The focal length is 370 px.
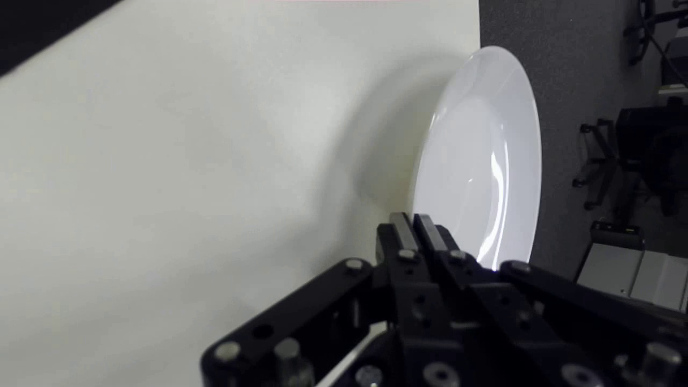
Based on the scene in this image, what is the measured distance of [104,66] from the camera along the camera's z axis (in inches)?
4.06

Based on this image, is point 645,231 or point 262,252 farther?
point 645,231

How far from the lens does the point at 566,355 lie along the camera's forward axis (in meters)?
0.075

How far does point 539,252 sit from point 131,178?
251.9 centimetres

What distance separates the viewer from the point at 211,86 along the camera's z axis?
12.4 centimetres

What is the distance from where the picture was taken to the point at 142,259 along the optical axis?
115mm

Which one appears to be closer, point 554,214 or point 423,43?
point 423,43

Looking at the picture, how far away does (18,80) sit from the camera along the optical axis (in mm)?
92

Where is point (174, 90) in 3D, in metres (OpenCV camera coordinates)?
(-0.052, -0.032, 0.116)

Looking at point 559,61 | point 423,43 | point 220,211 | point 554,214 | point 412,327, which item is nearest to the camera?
point 412,327

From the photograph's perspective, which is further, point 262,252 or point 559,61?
point 559,61

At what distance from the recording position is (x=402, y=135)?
0.191 meters

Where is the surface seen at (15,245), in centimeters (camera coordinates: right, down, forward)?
(-8.3, 1.4, 9.5)

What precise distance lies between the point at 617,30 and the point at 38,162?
3711 mm

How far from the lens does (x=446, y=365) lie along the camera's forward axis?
0.071m

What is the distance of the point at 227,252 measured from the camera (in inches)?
5.28

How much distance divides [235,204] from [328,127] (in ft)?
0.173

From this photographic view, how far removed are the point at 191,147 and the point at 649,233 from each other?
4319 mm

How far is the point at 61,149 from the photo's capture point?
0.099 meters

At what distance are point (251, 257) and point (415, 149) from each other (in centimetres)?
10.7

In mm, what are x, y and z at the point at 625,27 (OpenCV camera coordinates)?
(2242, -1292, 2879)

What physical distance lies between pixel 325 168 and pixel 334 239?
0.033 metres

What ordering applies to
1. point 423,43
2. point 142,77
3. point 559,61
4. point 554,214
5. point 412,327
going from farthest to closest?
1. point 554,214
2. point 559,61
3. point 423,43
4. point 142,77
5. point 412,327
